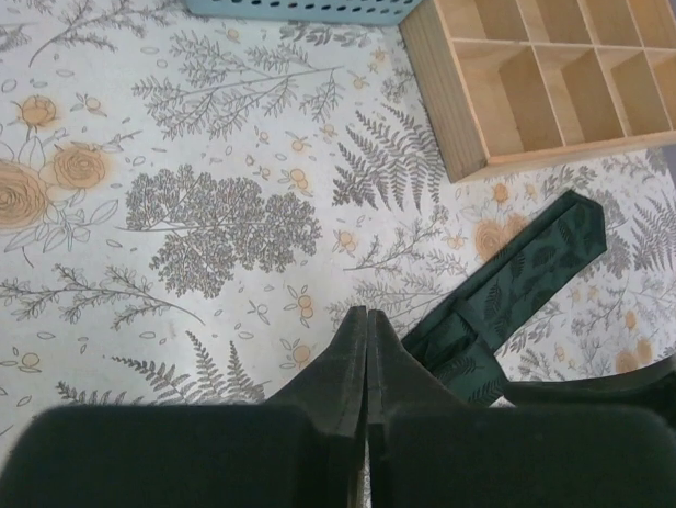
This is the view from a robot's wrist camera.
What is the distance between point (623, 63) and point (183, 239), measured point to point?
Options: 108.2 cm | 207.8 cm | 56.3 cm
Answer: 56.3 cm
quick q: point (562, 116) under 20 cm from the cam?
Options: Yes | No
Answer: No
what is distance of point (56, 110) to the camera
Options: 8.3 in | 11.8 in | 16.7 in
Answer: 11.8 in
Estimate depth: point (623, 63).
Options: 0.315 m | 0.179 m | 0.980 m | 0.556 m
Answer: 0.556 m
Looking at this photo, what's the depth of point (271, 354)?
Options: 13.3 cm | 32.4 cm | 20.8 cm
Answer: 32.4 cm
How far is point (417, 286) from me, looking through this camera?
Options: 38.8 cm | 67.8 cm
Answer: 38.8 cm
